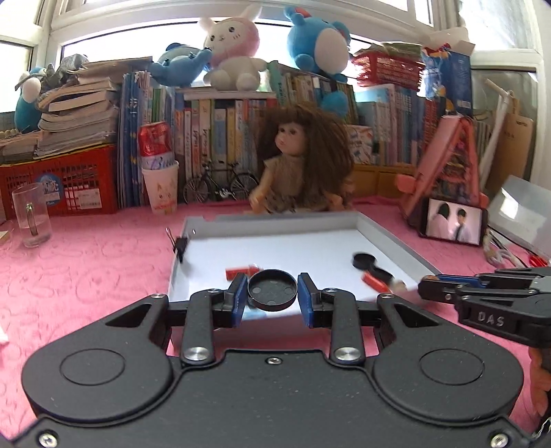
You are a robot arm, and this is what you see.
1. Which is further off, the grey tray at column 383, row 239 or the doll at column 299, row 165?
The doll
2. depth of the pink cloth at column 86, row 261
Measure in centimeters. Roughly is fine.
About 30 centimeters
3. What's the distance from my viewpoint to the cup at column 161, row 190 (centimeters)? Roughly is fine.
About 46 centimeters
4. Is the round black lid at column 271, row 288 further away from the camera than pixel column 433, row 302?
Nope
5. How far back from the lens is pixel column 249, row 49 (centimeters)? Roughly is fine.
About 54 centimeters
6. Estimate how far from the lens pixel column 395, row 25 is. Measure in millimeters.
About 621 millimeters
